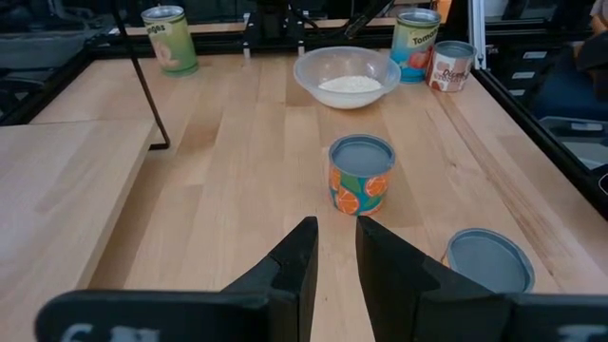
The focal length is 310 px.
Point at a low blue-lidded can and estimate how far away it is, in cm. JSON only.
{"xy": [489, 261], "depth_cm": 25.2}
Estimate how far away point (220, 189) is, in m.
0.349
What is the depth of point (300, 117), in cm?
44.9
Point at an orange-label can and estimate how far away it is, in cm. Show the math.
Location: (361, 175)
Edge pixels: (328, 175), (388, 175)
Size in pixels = 388 - 328 = 60 px
Real size: about 5.8 cm
Depth = focal length * real size / size in pixels = 310 * 5.8 / 60 = 30.0 cm
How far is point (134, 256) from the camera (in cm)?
28.8
